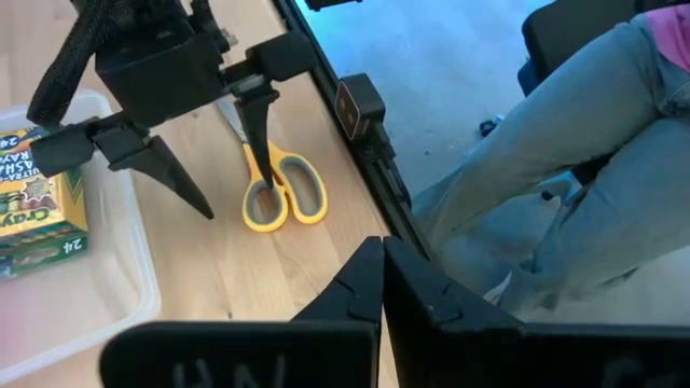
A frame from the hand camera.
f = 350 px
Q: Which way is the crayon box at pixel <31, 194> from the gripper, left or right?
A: My answer: left.
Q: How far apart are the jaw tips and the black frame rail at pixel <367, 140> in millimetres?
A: Close to 233 millimetres.
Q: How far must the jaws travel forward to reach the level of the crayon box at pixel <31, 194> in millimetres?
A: Approximately 152 millimetres.
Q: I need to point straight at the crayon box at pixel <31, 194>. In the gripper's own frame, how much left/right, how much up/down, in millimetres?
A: You'd move 253 millimetres left and 33 millimetres down.
